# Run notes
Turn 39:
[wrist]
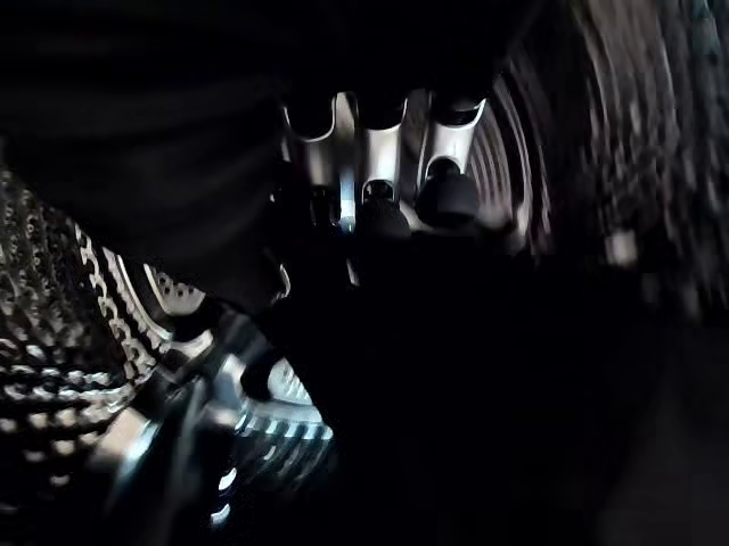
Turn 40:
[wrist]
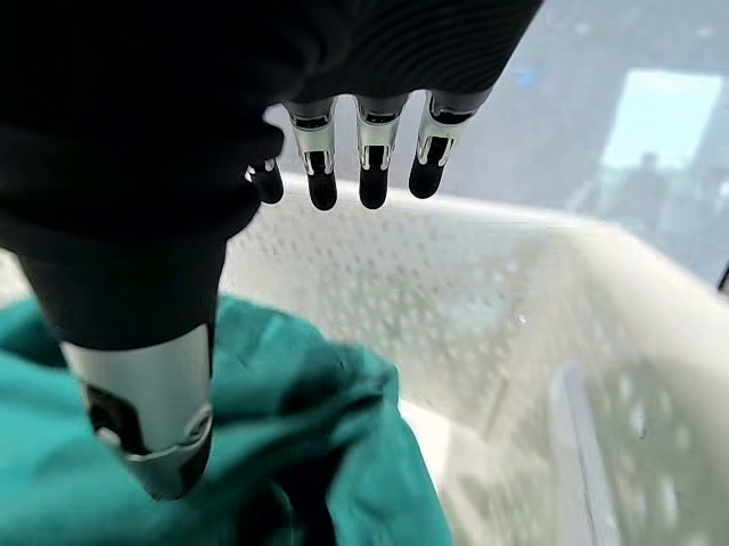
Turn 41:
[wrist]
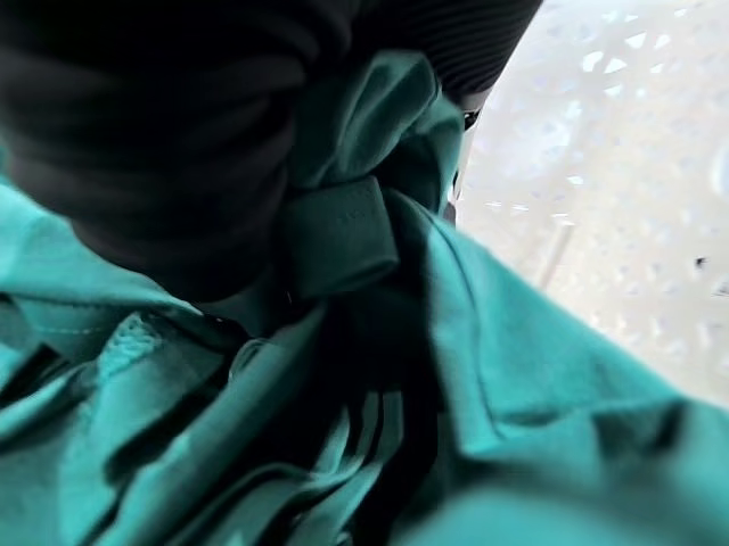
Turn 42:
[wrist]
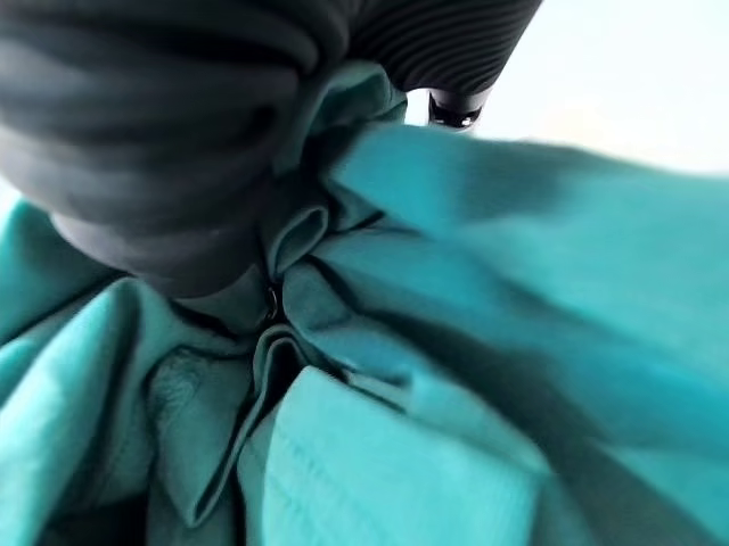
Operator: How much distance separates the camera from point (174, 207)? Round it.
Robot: It's about 7 cm away.
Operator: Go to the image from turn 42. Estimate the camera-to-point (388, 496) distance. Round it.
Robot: Close to 8 cm.
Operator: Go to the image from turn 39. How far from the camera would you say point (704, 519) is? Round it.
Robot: Estimated at 5 cm.
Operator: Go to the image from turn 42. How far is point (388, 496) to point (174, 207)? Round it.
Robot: Roughly 7 cm.
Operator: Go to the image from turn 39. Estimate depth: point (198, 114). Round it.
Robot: I'd say 4 cm.
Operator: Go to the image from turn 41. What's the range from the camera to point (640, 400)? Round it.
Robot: 8 cm from the camera.
